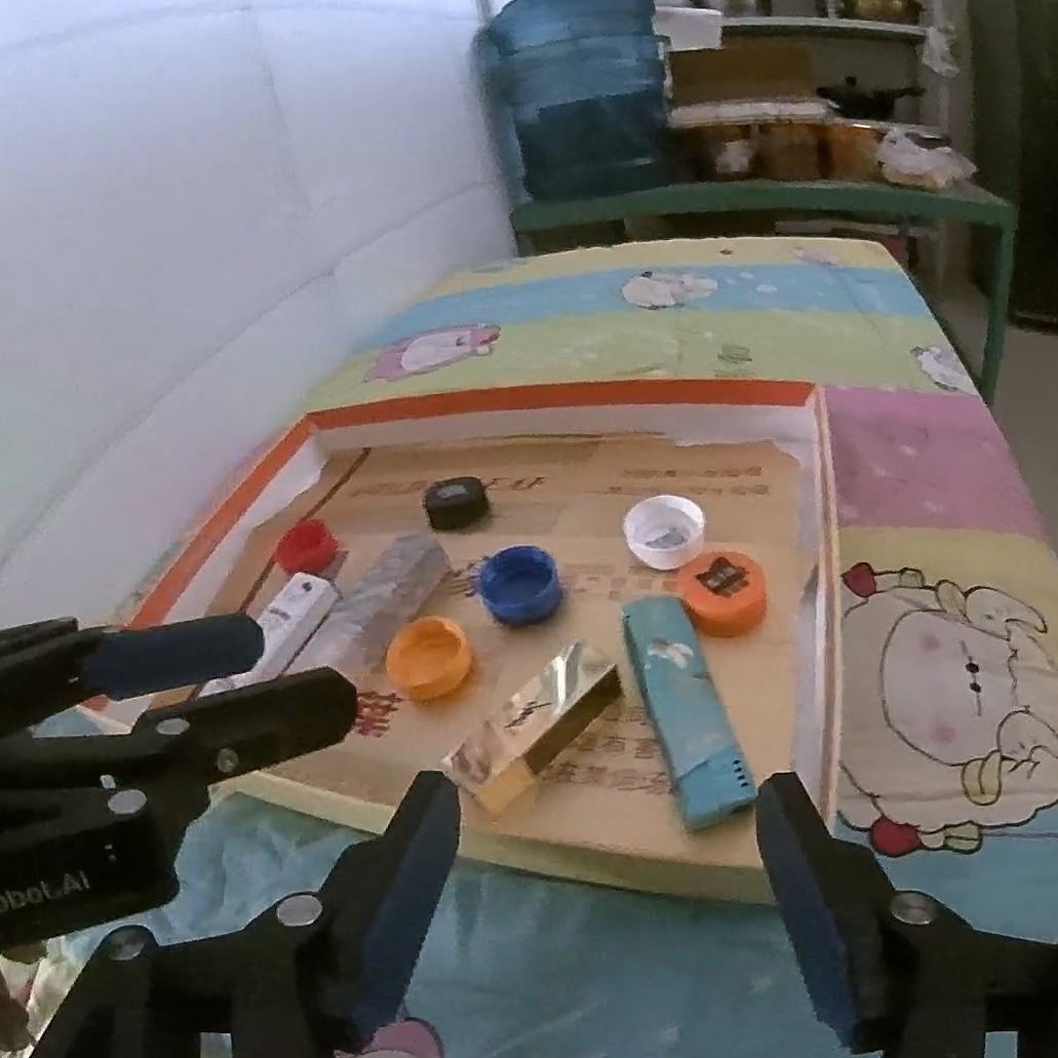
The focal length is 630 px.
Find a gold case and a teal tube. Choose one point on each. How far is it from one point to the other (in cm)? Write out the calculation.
Gold case: pixel (538, 729), depth: about 18.5 cm
Teal tube: pixel (684, 713), depth: about 18.5 cm
Gap across the image: about 4.4 cm
Depth gap = 18.5 - 18.5 = 0.0 cm
Distance = sqrt(gap across the image^2 + depth gap^2) = sqrt(4.4^2 + 0.0^2) = 4.4 cm
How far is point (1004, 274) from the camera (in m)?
0.757
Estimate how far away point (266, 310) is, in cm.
41.9
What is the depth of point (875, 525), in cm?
24.8
